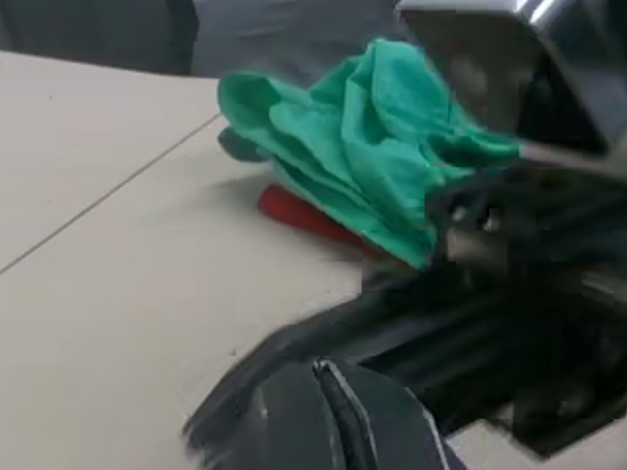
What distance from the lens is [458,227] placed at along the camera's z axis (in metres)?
0.166

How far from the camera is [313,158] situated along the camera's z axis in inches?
15.50

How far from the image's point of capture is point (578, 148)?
0.500ft

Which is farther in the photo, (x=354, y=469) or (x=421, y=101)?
(x=421, y=101)

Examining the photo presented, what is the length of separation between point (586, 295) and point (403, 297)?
0.035m

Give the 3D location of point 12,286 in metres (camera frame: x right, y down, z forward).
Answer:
(-0.129, 0.021, 0.322)

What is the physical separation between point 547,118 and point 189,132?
0.398 metres

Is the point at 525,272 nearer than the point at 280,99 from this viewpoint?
Yes

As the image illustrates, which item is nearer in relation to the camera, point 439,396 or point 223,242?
point 439,396

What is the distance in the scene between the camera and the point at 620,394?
0.555 feet

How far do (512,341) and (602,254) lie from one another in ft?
0.078

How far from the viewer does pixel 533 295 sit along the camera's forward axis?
0.159 m

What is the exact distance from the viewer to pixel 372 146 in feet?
1.285

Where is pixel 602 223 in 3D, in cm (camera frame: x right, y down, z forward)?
(5.5, -0.2, 15.7)

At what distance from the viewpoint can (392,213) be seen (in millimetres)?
363

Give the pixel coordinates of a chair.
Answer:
(87,2)

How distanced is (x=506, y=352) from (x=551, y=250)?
2.1cm

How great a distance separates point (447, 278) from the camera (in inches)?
6.56
